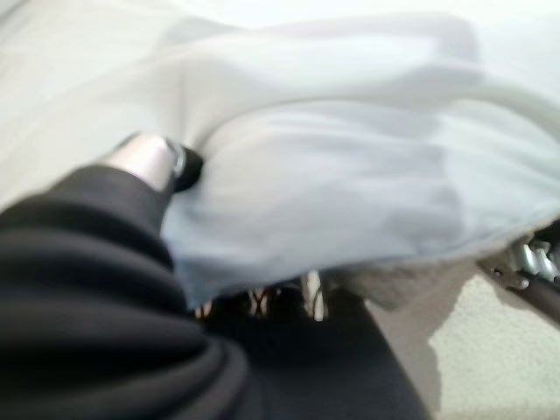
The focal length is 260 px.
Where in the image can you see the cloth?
[332,193]

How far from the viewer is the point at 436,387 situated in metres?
0.259

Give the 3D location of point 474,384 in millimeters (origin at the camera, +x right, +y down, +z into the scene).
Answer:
(221, 175, 258)

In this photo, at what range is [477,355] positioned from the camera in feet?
0.850

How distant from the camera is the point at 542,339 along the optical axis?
26.1 cm

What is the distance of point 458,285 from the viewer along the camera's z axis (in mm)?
263

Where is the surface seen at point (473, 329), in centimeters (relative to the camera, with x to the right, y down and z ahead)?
(21.9, 11.9, 26.0)

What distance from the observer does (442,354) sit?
0.850 feet

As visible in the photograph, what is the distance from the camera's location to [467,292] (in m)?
0.262

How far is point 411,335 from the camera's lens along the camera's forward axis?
0.260 metres

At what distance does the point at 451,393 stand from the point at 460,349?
45 mm

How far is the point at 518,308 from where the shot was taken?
26.1cm
